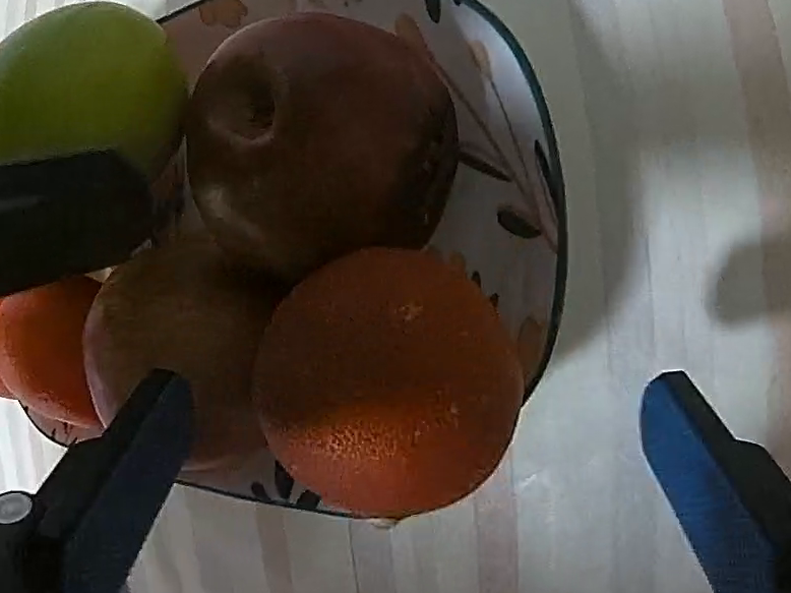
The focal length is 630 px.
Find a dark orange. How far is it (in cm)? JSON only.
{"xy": [387, 371], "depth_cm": 10.2}
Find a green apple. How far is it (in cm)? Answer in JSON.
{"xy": [88, 73], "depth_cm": 11.8}
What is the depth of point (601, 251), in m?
0.154
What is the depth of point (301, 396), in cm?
10.6
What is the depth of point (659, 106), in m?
0.149
